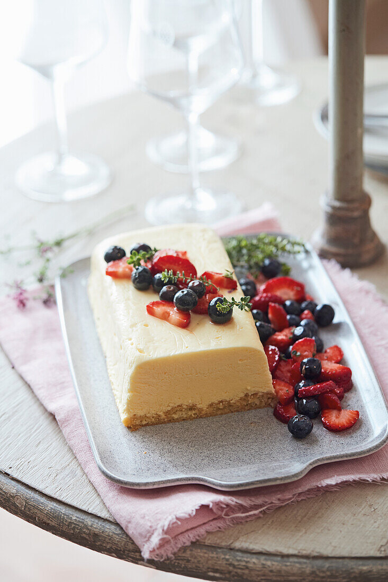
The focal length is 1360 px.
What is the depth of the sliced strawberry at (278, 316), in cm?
95.2
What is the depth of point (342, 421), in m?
0.872
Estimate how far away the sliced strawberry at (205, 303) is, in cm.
91.5
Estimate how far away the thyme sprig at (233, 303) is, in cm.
90.5
